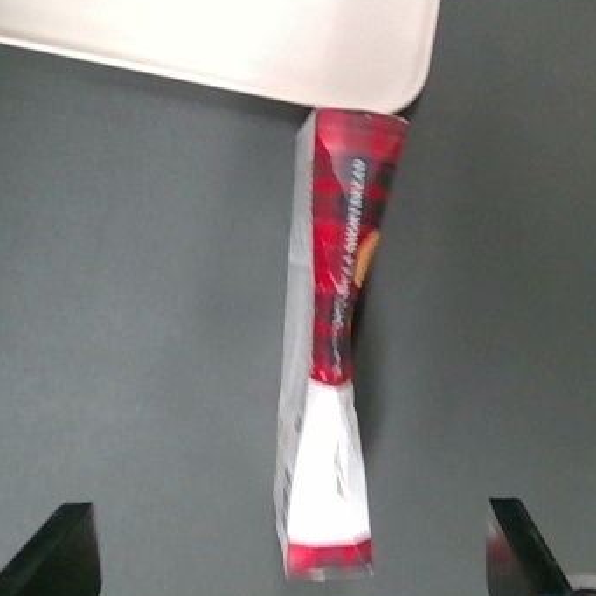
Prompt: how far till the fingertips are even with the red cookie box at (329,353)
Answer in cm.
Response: 12.8

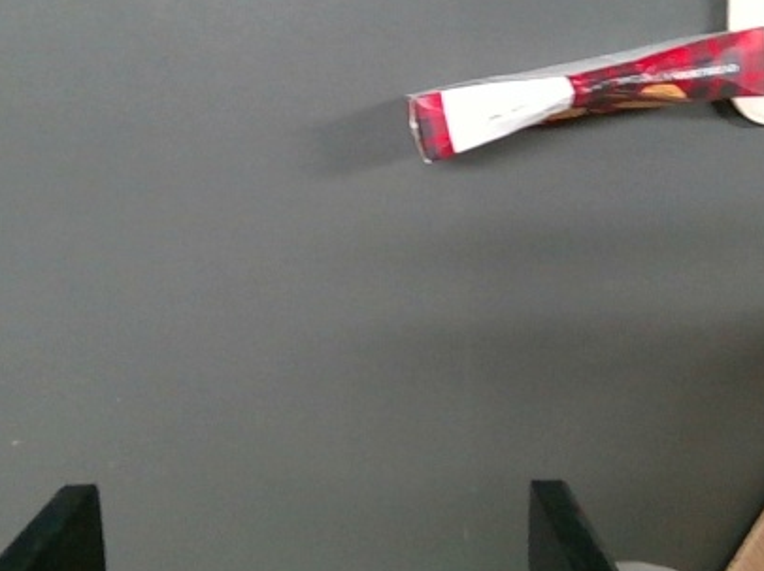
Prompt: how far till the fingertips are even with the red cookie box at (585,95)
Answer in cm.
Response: 27.7

